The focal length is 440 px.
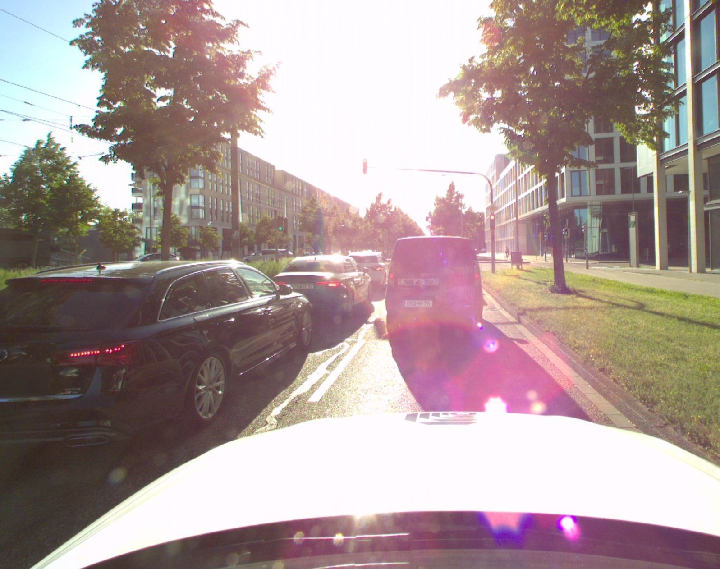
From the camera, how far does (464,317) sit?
744 cm

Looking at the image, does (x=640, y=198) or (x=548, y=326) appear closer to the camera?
(x=548, y=326)

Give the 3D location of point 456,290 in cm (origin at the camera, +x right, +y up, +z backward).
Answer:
(176, -10, -746)

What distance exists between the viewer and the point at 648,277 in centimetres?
2013

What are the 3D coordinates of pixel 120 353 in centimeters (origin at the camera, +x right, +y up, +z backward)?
(-166, -47, -356)

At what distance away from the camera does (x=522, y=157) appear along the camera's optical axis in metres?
13.2

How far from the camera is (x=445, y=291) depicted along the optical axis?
744cm

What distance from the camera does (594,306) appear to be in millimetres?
9186

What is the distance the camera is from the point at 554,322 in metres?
7.49

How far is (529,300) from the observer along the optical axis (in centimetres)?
1065

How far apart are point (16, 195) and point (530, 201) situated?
2285 inches

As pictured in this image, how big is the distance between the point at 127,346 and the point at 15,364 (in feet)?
2.19

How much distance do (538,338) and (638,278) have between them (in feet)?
55.1

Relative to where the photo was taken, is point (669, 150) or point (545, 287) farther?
point (669, 150)

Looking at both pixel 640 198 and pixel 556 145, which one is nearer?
pixel 556 145

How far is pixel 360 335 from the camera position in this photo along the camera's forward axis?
26.3 feet

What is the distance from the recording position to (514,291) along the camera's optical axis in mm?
12863

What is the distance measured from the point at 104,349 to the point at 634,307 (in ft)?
31.9

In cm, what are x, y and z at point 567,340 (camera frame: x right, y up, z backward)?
(315, -83, -620)

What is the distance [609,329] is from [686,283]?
529 inches

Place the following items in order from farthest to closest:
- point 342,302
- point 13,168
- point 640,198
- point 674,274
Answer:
1. point 640,198
2. point 13,168
3. point 674,274
4. point 342,302

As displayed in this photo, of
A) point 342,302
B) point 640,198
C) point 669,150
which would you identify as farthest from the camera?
point 640,198

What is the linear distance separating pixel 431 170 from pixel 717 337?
60.9 feet
